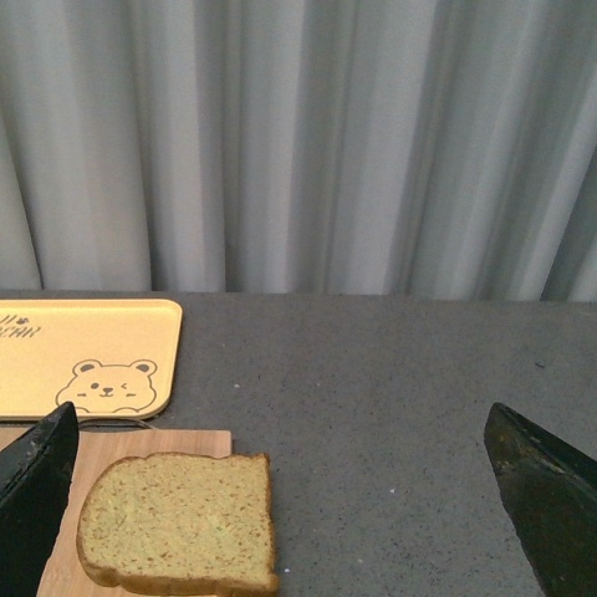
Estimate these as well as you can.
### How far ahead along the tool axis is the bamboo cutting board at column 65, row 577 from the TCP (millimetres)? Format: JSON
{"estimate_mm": 130}

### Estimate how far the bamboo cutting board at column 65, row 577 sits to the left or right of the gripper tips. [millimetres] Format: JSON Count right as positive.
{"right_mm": -127}

